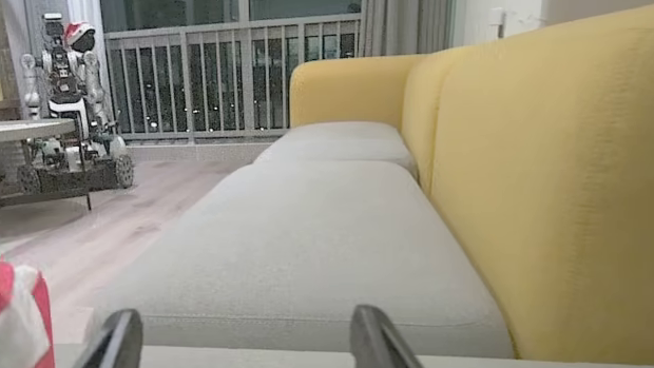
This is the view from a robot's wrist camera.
Of the two, the point at x=248, y=95 and the point at x=524, y=1, which one is farther back? Return JSON. Answer: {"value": "point at x=248, y=95"}
Camera distance of the point at x=351, y=218? In metres, please. Return JSON. Answer: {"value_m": 0.96}
How far away from the viewer does the point at x=275, y=42 sit? In metres, please. Return JSON. Answer: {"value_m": 4.01}
Depth reading at the point at x=411, y=99? In metres, please. Return JSON. Answer: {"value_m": 2.33}
Is the point at x=37, y=231 nearer to the point the photo was taken from than the point at x=202, y=0? Return JSON. Answer: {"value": true}
How far is the point at x=524, y=1 from the point at x=202, y=0? In metres, please. Return JSON. Answer: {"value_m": 2.69}
Tell me the distance between the point at x=351, y=218 and the point at x=37, y=231. In metres, please. Return JSON. Answer: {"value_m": 1.81}
